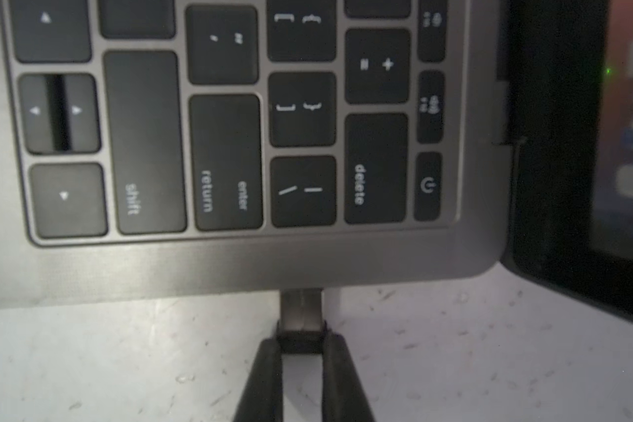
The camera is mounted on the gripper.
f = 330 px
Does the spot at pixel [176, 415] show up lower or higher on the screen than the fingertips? Lower.
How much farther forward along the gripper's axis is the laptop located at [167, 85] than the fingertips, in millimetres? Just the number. 16
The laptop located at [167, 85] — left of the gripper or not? Yes.
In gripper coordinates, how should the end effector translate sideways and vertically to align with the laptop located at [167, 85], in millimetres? left by 32 and up by 69
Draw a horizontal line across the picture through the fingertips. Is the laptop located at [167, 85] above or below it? Above.
